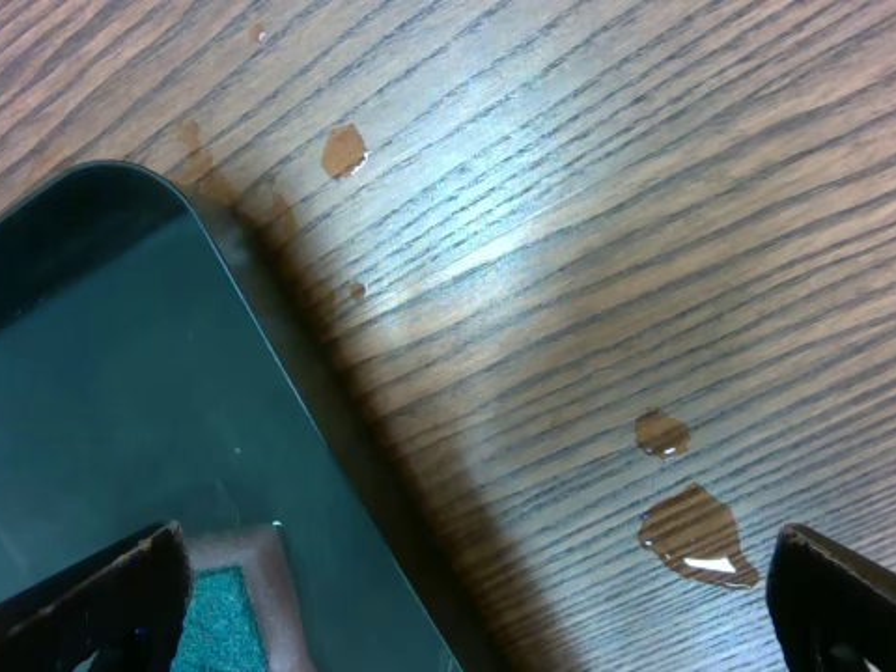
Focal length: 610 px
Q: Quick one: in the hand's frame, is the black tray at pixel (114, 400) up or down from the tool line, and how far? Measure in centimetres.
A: down by 2.7 centimetres
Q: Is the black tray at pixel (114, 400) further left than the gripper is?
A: yep
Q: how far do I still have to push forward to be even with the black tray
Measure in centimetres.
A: 9.1 centimetres
